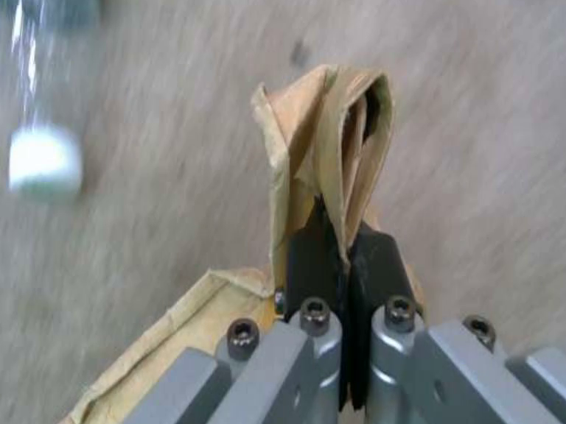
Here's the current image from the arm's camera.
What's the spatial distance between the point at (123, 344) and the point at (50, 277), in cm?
about 5.5cm

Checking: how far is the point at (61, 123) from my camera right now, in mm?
about 240mm

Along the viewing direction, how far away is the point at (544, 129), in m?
about 0.232m

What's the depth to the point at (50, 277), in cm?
about 21.6cm

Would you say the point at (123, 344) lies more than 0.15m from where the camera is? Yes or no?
yes

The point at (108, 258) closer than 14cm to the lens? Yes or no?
no

